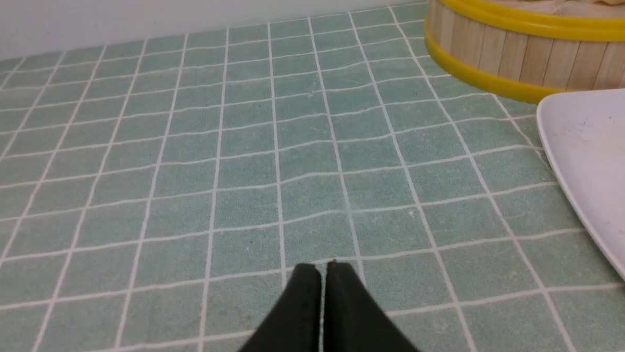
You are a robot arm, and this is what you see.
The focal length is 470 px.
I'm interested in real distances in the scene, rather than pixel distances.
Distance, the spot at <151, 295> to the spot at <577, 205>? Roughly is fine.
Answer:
About 10 inches apart.
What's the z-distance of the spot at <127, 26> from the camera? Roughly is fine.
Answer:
The spot at <127, 26> sits about 22 inches away.
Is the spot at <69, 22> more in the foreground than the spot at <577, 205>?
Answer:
No
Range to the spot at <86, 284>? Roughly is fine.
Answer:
12 inches, roughly.
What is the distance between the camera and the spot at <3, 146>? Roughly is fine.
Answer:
I'd say 17 inches.
